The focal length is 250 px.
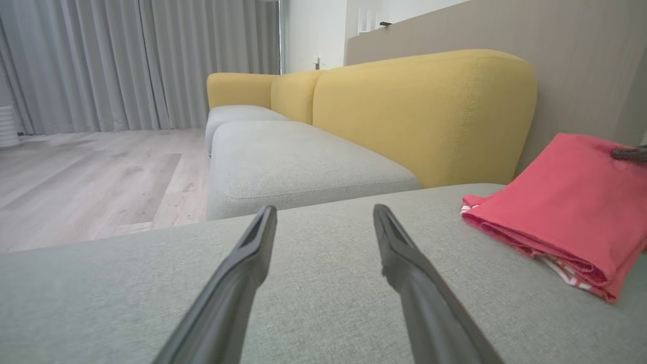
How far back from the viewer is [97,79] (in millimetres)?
2594

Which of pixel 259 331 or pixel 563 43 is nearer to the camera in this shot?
pixel 259 331

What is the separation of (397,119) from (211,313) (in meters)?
0.857

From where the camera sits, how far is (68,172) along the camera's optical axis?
4.972ft

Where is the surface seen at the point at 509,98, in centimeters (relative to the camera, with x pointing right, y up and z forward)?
(48.6, 24.5, 62.7)

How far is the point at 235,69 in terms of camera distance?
121.47 inches

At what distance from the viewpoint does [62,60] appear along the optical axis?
7.926ft

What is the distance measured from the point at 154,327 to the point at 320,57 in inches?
89.14

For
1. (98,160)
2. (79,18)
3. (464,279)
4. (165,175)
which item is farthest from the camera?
(79,18)

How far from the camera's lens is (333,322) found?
0.183 m

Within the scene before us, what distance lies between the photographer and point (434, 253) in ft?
0.869

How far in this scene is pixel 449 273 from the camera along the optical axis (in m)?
0.237

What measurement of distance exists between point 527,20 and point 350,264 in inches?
37.56

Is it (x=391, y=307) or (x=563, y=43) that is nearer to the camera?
(x=391, y=307)

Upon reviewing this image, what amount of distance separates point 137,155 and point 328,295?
89.36 inches

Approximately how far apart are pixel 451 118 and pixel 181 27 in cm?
331.1

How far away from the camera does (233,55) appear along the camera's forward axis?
3.021 metres

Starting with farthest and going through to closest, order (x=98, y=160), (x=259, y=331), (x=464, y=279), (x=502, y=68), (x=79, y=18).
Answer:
(x=79, y=18) > (x=98, y=160) > (x=502, y=68) > (x=464, y=279) > (x=259, y=331)

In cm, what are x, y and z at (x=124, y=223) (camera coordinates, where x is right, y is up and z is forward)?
(-82.5, -12.9, 99.9)

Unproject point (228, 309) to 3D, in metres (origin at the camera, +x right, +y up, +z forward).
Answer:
(-0.025, -0.030, 0.063)

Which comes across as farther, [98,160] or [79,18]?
[79,18]

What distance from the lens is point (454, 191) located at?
481 millimetres

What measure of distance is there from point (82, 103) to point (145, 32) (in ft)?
3.483
